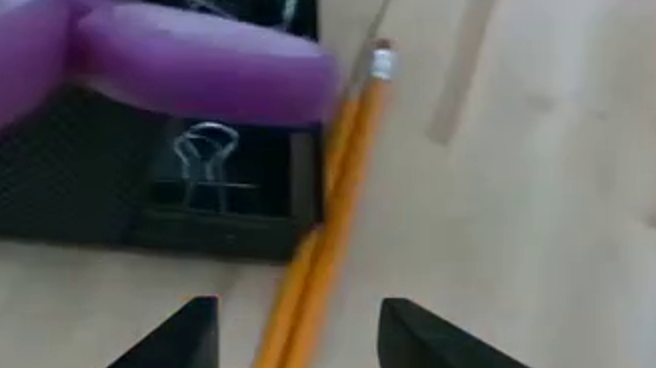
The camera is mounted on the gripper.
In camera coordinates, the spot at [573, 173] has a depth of 11.9 inches.
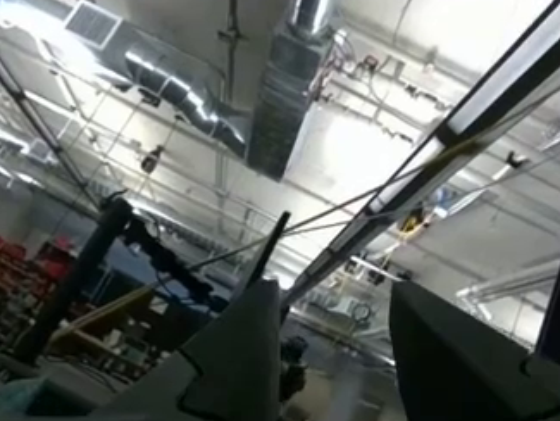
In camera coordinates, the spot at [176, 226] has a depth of 185.7 inches.
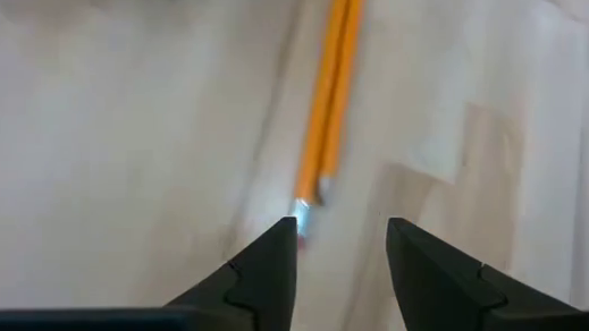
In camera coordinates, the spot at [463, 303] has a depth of 2.5 inches.
